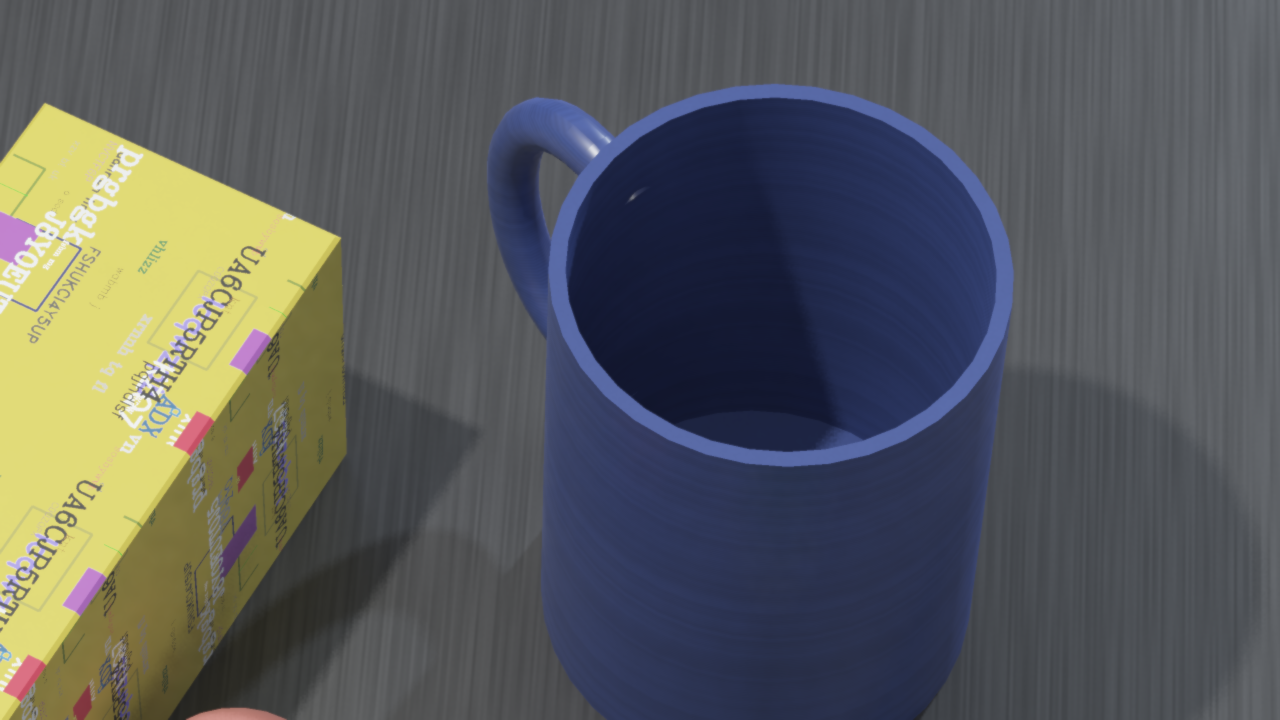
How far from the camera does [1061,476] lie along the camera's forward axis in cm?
116.3

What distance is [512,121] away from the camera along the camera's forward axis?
3.626 feet

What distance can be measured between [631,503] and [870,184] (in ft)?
0.259

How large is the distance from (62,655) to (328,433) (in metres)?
0.107

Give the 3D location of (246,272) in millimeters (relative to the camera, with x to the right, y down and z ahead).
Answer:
(-72, -16, 1094)

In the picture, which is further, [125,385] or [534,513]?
[534,513]

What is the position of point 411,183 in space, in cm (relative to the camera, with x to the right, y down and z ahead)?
(-4.6, -3.5, 119.7)

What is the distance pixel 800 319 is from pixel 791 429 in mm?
33

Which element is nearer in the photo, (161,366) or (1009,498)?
(161,366)

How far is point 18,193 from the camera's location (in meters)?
1.103

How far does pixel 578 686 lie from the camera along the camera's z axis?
44.55 inches

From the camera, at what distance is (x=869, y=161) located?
108.9 centimetres

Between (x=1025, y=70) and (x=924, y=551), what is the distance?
170 mm

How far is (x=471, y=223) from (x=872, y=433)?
95 mm

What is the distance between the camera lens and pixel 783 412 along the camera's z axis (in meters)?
1.164

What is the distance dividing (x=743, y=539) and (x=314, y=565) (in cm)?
12.2

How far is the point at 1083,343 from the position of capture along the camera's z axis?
3.872 ft

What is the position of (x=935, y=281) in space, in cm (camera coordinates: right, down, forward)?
(5.4, -1.4, 110.1)

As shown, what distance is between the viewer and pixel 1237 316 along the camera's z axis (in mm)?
1185

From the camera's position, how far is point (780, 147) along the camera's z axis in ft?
3.583

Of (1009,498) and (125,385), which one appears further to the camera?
(1009,498)
